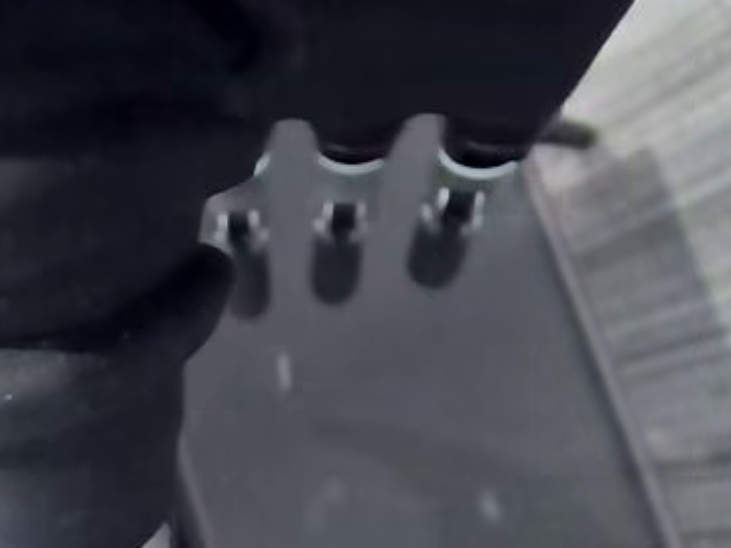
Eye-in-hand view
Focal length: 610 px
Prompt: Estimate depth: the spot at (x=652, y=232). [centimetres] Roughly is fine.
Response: About 66 centimetres

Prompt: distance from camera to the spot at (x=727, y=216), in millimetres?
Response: About 620 millimetres

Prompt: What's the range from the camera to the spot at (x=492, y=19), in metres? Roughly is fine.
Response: About 0.07 metres

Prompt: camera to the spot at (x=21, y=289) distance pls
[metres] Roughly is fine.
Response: About 0.05 metres

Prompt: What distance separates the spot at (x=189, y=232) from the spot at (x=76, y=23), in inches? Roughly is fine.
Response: About 1 inch

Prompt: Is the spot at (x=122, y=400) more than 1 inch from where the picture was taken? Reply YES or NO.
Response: YES

